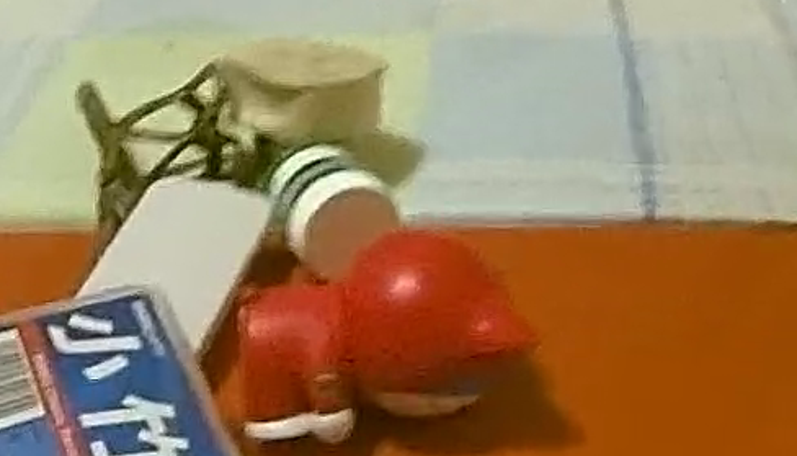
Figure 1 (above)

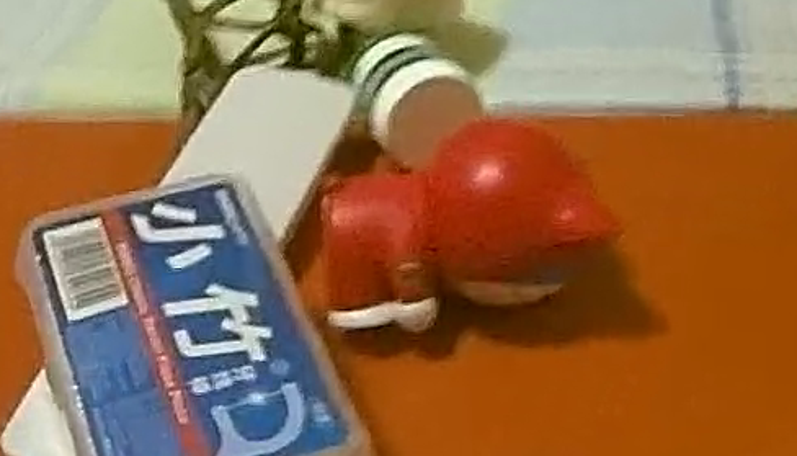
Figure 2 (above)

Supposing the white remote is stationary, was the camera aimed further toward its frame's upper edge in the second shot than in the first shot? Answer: no
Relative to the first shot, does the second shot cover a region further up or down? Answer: down
